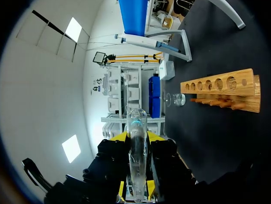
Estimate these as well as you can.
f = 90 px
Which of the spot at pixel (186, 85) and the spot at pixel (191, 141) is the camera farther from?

the spot at pixel (191, 141)

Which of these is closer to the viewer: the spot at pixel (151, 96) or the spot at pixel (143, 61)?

the spot at pixel (143, 61)

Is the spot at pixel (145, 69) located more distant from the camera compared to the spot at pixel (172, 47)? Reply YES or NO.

YES

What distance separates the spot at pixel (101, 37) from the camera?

224 cm

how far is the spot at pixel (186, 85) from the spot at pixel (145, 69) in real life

214 cm

